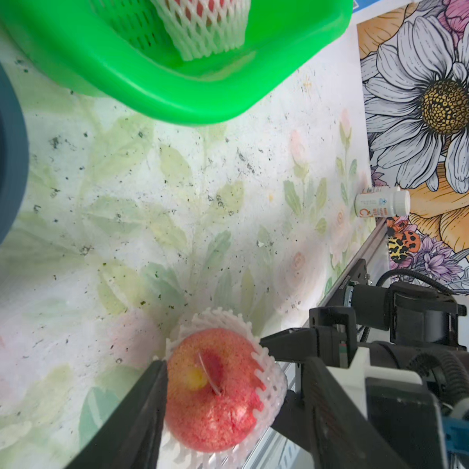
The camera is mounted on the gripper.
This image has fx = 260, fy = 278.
What's the range from the camera to the small white bottle seen at (381, 202)? About 46.1 cm
How wide is the small white bottle seen at (381, 202), so I know how far to open the claw? About 5.3 cm
Depth of the apple seen at (214, 383) from the viewer? About 14.1 cm
